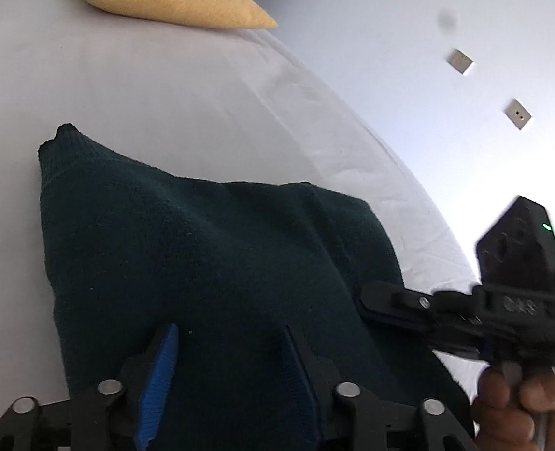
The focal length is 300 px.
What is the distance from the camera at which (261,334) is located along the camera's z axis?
0.523ft

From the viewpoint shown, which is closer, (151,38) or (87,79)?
(87,79)

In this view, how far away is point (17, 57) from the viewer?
0.845 feet

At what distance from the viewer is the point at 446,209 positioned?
4.926 ft

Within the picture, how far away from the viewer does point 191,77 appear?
1.364 ft

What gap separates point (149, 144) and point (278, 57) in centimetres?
62.5

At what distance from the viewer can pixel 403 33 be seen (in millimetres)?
1414

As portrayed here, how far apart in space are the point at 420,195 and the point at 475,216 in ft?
3.581

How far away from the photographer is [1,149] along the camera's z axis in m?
0.173

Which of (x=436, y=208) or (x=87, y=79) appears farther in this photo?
(x=436, y=208)

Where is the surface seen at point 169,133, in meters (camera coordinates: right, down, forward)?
(-0.111, -0.102, 0.297)

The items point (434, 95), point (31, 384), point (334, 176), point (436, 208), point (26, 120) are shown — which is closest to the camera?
point (31, 384)

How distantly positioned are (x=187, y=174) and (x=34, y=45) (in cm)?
38.1

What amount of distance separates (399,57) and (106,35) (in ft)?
5.351

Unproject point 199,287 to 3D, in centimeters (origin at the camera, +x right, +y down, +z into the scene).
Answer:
(-4.3, 3.4, 16.1)

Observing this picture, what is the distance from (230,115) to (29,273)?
0.320 m

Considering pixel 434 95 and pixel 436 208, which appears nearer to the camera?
pixel 436 208

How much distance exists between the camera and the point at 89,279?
13.9 centimetres

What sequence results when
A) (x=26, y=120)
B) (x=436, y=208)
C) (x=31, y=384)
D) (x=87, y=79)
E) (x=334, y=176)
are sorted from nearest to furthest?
1. (x=31, y=384)
2. (x=26, y=120)
3. (x=87, y=79)
4. (x=334, y=176)
5. (x=436, y=208)

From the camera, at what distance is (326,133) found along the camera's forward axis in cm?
52.5

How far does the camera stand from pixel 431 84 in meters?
1.400

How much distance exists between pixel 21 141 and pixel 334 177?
0.383m

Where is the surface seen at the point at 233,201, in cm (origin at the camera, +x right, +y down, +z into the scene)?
(-3.2, -1.8, 22.1)
